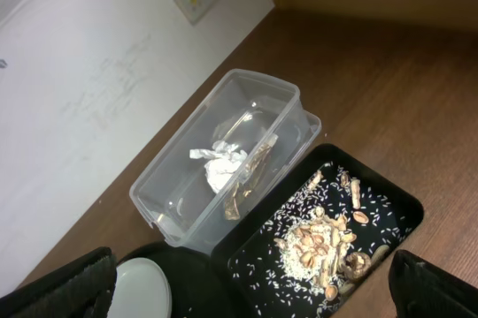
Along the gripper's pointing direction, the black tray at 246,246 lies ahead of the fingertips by 29.9 cm.
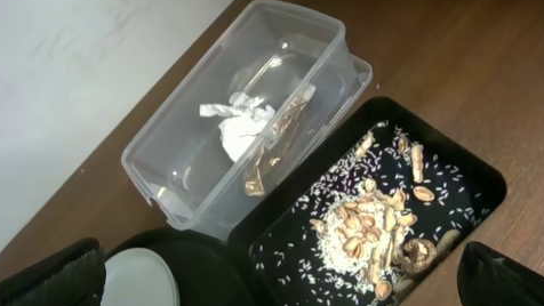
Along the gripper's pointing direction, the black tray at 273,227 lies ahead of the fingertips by 30.3 cm.
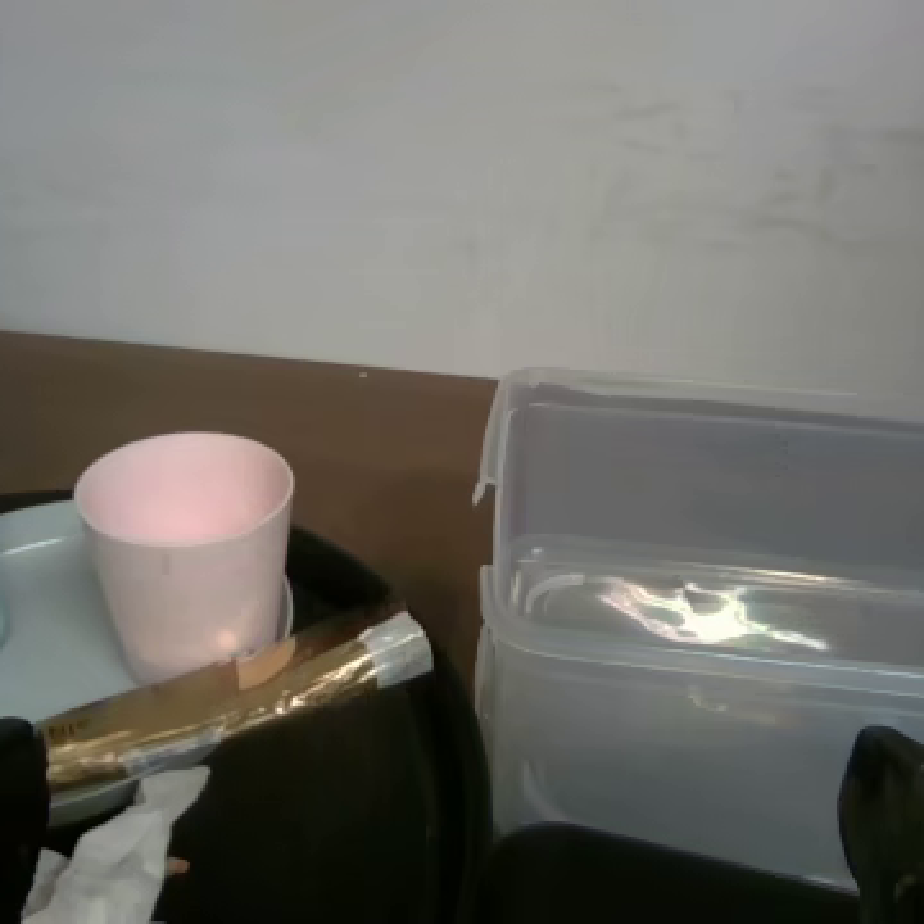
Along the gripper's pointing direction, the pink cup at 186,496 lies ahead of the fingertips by 22.5 cm.
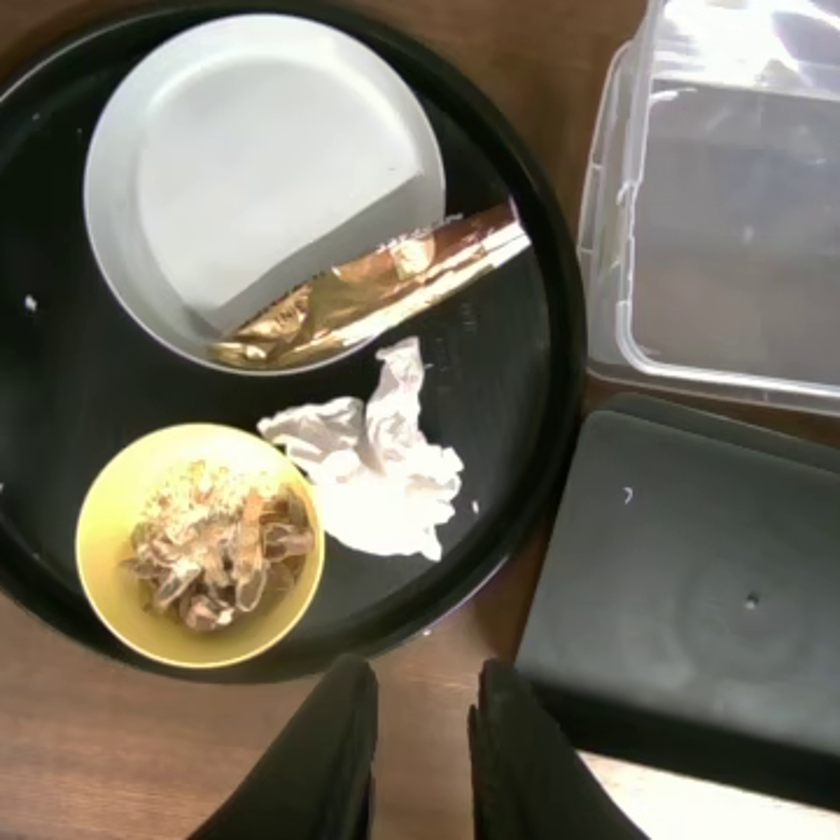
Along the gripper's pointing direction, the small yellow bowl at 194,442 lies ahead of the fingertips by 26.8 cm.
